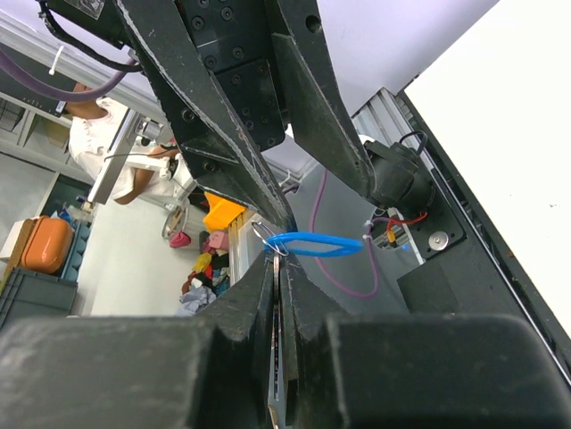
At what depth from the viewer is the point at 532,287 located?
40.2cm

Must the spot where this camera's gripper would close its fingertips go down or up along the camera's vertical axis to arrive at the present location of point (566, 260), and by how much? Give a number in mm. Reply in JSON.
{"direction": "down", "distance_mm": 34}

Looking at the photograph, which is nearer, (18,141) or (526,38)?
(526,38)

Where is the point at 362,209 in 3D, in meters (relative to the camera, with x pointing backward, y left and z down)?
(-0.662, -0.149, -0.007)

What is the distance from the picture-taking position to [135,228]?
105.01 inches

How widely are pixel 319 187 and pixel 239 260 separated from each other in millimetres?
314

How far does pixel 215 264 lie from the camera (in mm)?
2604

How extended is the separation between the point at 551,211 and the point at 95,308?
2.342 m

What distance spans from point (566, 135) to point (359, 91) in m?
0.402

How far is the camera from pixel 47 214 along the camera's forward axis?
256.1 centimetres

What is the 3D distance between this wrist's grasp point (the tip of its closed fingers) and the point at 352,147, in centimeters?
5.8

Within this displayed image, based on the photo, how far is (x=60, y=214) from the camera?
2.484 metres

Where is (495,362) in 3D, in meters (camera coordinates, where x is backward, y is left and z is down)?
(-0.031, -0.019, 0.013)

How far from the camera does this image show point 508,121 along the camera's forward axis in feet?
1.625

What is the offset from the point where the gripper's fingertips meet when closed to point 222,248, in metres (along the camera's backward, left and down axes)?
(-2.447, 0.447, 0.243)

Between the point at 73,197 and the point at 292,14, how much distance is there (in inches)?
122.02

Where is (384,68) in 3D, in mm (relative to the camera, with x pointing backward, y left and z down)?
(-712, -207, -295)

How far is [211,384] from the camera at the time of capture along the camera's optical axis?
39 millimetres

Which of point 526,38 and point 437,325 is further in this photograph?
point 526,38

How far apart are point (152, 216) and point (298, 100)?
9.378 feet

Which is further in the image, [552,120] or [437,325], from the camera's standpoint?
[552,120]

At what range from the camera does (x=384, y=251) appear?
589 millimetres

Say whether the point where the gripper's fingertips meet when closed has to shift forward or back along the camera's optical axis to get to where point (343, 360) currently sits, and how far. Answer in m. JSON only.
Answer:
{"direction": "back", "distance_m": 0.115}

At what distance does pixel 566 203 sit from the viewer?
1.327 feet

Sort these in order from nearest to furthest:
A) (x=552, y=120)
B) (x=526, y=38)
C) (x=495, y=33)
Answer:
(x=552, y=120), (x=526, y=38), (x=495, y=33)

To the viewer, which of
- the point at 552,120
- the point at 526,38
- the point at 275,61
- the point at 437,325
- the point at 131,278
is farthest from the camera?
the point at 131,278

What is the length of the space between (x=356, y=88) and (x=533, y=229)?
44.9 centimetres
